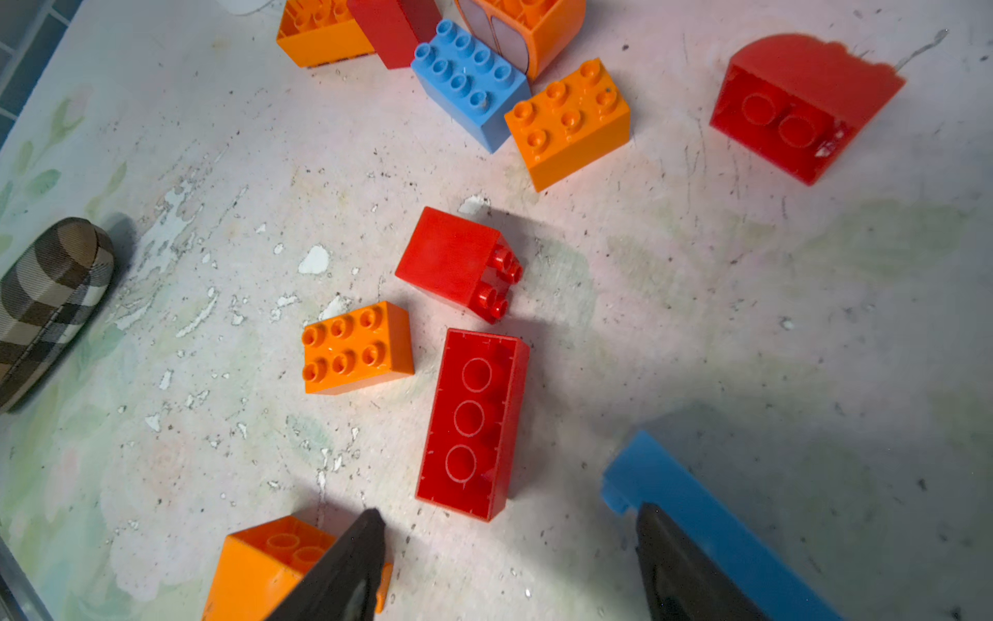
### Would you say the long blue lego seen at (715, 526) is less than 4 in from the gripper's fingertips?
Yes.

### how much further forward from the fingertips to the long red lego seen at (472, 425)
0.044 m.

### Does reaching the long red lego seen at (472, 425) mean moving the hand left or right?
Left.

